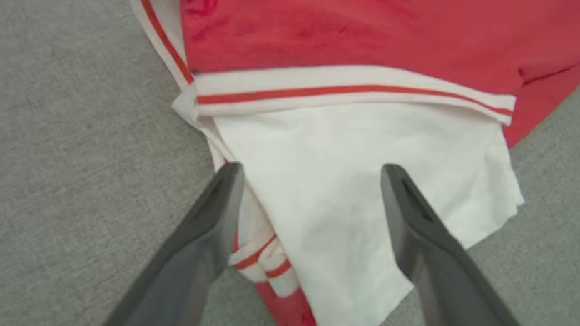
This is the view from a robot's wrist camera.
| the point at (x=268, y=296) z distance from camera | 13.8 cm |
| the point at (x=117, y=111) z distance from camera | 15.9 cm |
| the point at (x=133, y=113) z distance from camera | 16.0 cm |
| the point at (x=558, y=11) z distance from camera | 23.3 cm |
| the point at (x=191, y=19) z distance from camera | 13.5 cm |
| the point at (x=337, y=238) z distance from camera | 14.2 cm |
